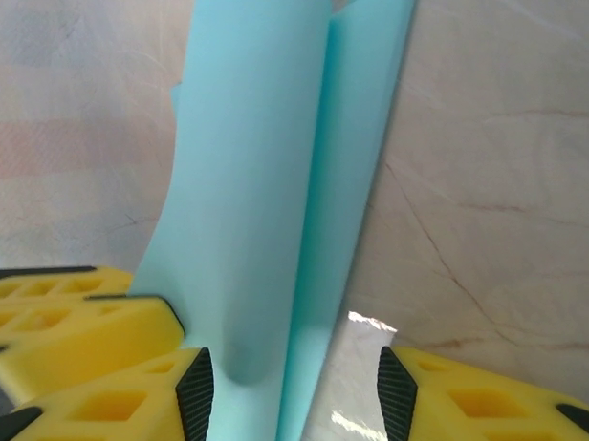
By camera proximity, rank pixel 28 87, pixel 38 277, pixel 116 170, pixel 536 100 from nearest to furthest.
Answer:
1. pixel 536 100
2. pixel 38 277
3. pixel 116 170
4. pixel 28 87

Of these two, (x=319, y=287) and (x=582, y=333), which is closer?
(x=582, y=333)

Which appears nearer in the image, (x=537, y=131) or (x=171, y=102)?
(x=537, y=131)

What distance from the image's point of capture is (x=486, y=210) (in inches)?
2.81

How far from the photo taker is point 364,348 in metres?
0.097

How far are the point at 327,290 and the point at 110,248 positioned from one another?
4.79 inches

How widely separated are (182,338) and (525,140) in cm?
9.1

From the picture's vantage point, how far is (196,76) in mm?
77

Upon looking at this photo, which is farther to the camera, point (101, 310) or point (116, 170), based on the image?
point (116, 170)

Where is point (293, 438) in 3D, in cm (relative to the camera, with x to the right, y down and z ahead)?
(0.0, 6.9, 11.7)

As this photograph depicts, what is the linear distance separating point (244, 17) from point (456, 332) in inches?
3.05

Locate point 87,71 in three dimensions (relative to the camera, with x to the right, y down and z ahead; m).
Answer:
(-0.082, -0.060, 0.148)

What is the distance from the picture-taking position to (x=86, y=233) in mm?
186

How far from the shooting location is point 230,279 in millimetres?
87

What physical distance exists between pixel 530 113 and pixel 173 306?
9.1cm

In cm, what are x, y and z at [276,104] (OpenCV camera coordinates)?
(-0.3, -2.3, 7.4)

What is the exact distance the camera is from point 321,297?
0.316 feet

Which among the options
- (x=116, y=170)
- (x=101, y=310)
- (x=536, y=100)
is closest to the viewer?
(x=536, y=100)

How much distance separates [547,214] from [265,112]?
2.15 inches

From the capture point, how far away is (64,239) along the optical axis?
0.205 m

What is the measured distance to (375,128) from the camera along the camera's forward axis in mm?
80

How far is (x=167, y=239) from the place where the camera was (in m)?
0.091
